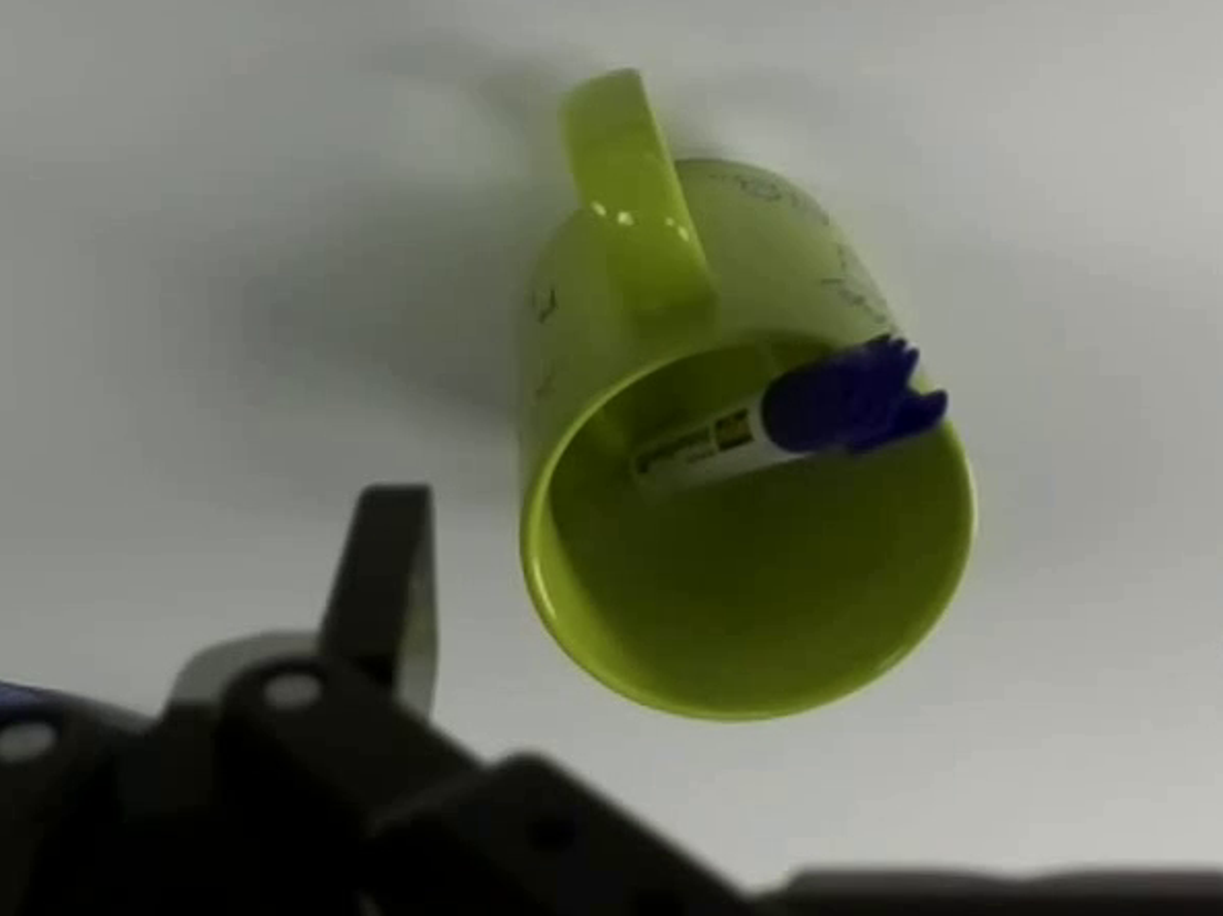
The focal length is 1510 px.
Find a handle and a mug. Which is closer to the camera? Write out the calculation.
Handle: at (615, 149), depth ≈ 27.4 cm
Mug: at (745, 593), depth ≈ 33.5 cm
Depths: 27.4 < 33.5
Answer: handle
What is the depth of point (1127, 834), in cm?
46.3
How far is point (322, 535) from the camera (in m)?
0.401
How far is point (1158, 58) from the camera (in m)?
0.348
